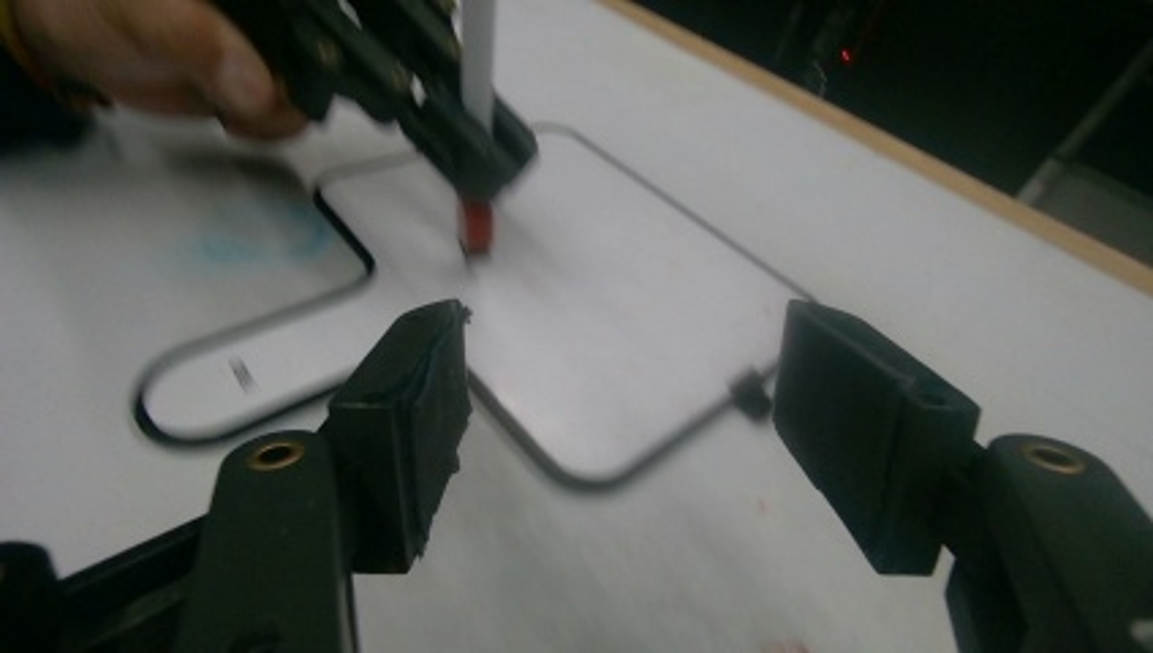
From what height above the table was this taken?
It's 16.3 centimetres up.
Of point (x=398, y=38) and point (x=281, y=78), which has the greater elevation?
It's point (x=398, y=38).
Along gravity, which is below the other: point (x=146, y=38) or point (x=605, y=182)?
It's point (x=605, y=182).
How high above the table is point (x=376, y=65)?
It's 7.7 centimetres up.
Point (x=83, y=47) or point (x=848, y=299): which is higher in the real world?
It's point (x=83, y=47).
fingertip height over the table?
The drop is 8.3 centimetres.
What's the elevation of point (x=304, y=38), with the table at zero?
Its height is 8.1 centimetres.
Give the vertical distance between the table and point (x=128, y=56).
Its height is 6.0 centimetres.
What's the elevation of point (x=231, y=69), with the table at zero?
Its height is 6.5 centimetres.
